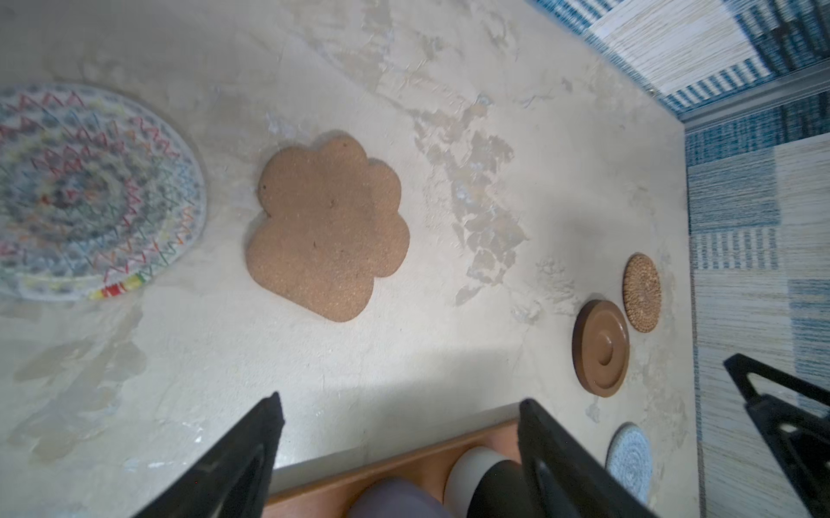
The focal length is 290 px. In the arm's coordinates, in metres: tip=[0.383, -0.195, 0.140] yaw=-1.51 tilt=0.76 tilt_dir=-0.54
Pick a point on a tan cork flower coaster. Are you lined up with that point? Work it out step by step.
Tan cork flower coaster: pixel (330, 240)
Going straight down, the gripper lands at: (309, 351)
Offset right in the picture ≈ 0.009 m
Offset up in the picture ≈ 0.074 m
Picture right, in the arm's axes = (cos(yaw), sin(yaw)) = (cos(-1.51), sin(-1.51)) = (0.061, -0.998)
Picture up, in the arm's axes = (-sin(yaw), cos(yaw)) = (0.998, 0.061)
Move = offset right · picture right + offset up · picture up = 0.009 · (0.061, -0.998) + 0.074 · (0.998, 0.061) = (0.074, -0.004) m
Target = tip + move = (0.383, -0.195) + (0.074, -0.004) = (0.457, -0.199) m
Length of the move = √(0.074² + (-0.004)²) = 0.074 m
Lined up (within 0.02 m)? 0.074 ≥ 0.02, so no
